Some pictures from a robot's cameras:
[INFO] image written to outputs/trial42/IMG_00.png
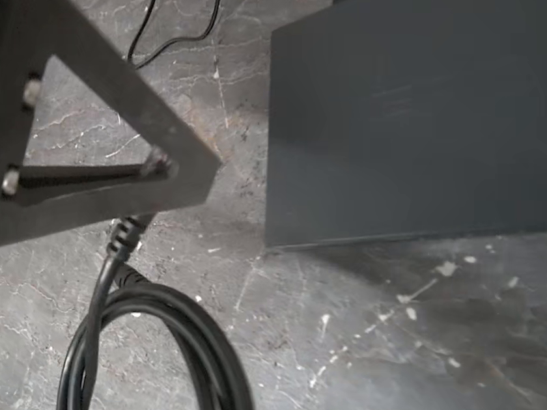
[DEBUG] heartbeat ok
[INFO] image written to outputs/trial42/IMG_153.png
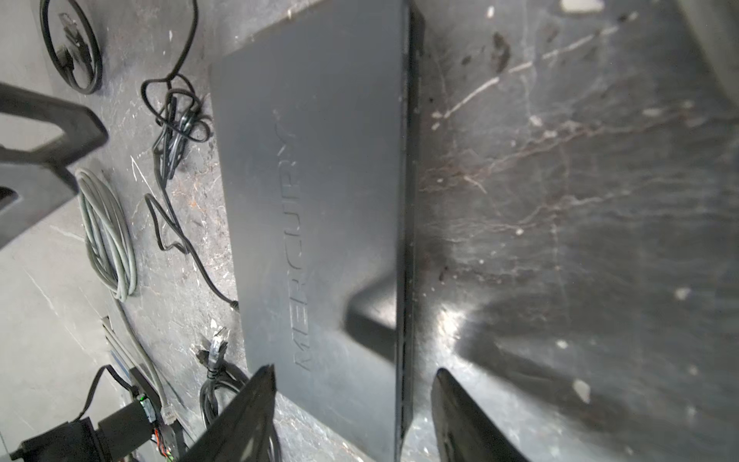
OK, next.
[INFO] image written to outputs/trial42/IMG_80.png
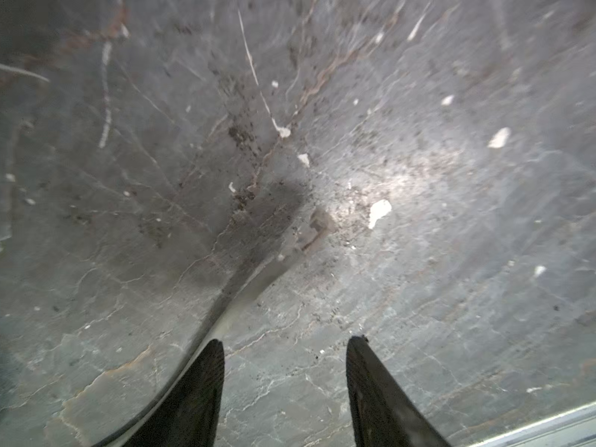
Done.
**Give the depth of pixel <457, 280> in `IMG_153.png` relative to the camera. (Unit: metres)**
roughly 0.099 m

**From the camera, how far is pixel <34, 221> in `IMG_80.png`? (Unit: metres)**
roughly 0.095 m

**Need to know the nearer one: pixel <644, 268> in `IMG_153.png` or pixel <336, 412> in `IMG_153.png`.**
pixel <644, 268> in `IMG_153.png`

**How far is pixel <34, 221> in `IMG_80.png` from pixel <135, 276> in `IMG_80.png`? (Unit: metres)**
roughly 0.042 m

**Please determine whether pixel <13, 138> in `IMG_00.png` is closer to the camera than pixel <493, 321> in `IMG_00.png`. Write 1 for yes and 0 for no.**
1

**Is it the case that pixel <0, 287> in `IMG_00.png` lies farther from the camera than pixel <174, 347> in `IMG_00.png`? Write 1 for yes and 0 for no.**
1

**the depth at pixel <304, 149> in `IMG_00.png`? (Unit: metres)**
roughly 0.210 m

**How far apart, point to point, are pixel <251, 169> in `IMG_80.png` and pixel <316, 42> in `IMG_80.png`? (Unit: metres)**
roughly 0.046 m

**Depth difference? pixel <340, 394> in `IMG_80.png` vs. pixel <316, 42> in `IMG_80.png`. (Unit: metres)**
roughly 0.075 m

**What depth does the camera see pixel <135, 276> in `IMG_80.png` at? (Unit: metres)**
roughly 0.109 m

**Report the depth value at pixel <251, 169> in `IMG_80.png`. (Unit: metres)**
roughly 0.095 m

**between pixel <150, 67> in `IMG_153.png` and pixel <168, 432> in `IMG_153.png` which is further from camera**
pixel <168, 432> in `IMG_153.png`

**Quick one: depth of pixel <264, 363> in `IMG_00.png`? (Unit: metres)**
roughly 0.214 m

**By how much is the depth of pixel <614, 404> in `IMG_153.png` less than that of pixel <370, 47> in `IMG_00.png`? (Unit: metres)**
0.135 m

